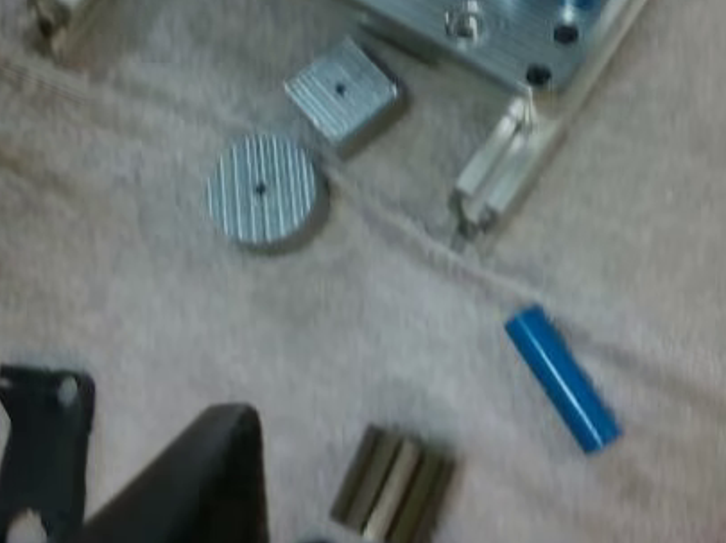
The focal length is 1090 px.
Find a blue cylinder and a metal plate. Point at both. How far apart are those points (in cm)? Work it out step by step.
Blue cylinder: at (590, 418), depth ≈ 44.9 cm
Metal plate: at (267, 198), depth ≈ 47.2 cm
Gap in the image plane ≈ 16.3 cm
Depth gap = 47.2 − 44.9 = 2.3 cm
Total distance = √(gap in the image plane² + depth gap²) = √(16.3² + 2.3²) = 16.5 cm
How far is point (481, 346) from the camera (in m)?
0.474
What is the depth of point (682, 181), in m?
0.488
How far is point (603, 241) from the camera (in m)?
0.483
